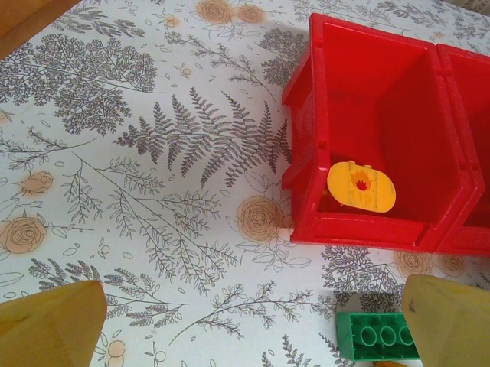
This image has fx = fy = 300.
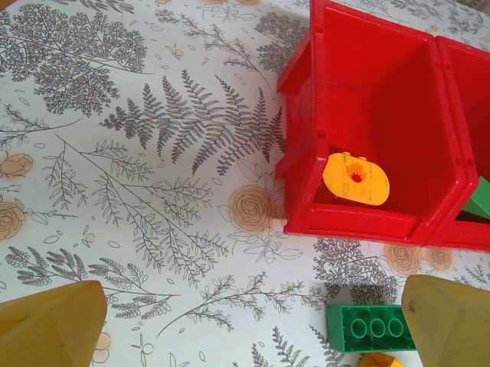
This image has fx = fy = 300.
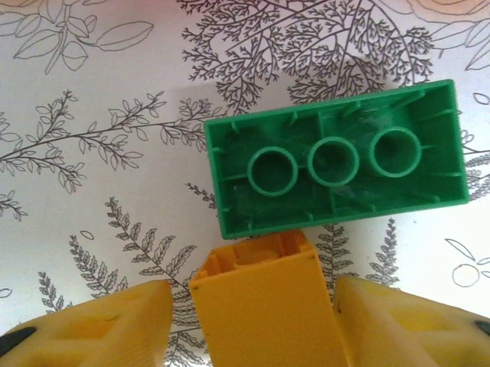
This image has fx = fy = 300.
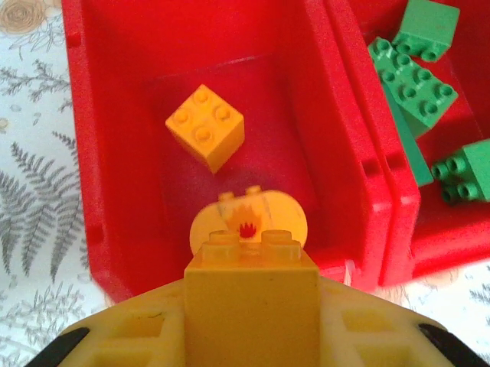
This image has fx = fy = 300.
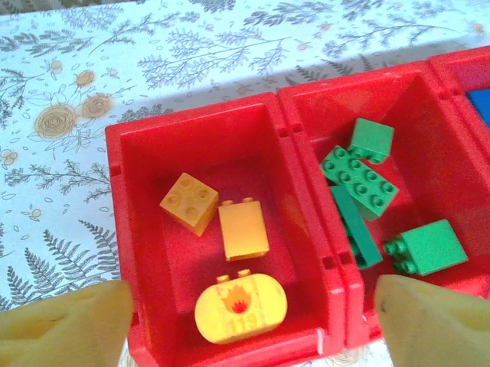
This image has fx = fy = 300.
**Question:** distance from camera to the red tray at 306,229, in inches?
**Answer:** It's roughly 7.1 inches from the lens.

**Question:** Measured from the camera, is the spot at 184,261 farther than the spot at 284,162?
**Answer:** yes

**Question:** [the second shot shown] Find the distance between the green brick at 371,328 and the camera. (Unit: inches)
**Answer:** 8.8 inches or so.

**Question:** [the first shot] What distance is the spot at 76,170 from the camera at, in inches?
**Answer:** 9.3 inches, roughly.

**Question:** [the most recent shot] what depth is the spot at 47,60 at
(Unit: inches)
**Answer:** The spot at 47,60 sits about 12.6 inches away.

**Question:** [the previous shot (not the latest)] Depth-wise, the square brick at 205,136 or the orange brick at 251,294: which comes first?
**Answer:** The orange brick is nearer the lens.

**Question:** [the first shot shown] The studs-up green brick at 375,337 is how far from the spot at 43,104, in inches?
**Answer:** It comes to 12.7 inches.

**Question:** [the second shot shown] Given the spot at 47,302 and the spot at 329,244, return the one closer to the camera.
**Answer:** The spot at 47,302 is closer to the camera.

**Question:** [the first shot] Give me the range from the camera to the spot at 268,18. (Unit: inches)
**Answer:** Looks like 13.5 inches.

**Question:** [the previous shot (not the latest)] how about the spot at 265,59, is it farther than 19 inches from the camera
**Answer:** no

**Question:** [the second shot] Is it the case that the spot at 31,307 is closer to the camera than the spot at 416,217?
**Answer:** yes

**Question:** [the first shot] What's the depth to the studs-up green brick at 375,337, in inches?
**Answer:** About 8.5 inches from the camera.

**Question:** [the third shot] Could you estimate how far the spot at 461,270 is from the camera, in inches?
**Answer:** Somewhere near 3.9 inches.

